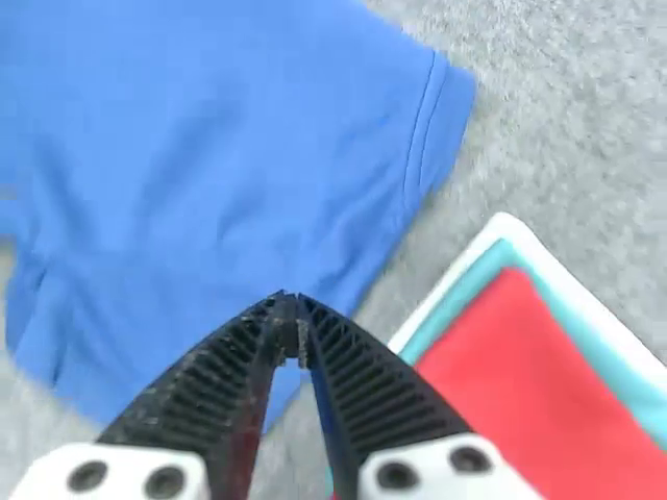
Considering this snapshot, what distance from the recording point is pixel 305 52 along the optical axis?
217 mm

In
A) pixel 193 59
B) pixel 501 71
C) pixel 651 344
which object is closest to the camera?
pixel 193 59

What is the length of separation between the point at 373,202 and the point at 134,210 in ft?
0.36

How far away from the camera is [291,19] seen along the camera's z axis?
0.21 meters

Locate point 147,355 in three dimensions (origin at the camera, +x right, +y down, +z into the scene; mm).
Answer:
(-83, 52, 219)

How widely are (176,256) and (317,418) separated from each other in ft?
0.35

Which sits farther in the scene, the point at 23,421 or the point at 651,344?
the point at 651,344

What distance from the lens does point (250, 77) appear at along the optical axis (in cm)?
21.4

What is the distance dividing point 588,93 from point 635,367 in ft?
0.48

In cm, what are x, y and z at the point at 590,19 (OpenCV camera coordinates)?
(13.5, -11.6, 24.4)

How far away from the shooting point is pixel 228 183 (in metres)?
0.22

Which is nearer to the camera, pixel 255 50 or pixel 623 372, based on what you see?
pixel 255 50

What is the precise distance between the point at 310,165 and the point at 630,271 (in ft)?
0.63

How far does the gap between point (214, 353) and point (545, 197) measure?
206mm

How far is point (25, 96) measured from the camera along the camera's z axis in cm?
19.9

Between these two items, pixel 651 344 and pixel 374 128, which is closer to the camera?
pixel 374 128

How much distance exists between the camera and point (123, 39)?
0.20 meters

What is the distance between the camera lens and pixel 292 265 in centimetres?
22.6

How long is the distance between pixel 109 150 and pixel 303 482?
0.604 feet

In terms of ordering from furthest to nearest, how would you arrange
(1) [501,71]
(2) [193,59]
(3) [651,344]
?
1. (3) [651,344]
2. (1) [501,71]
3. (2) [193,59]

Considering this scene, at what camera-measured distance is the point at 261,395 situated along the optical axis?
0.10 metres

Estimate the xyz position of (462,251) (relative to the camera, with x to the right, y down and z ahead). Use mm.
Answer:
(69, 4, 242)

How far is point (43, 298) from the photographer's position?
0.21 metres
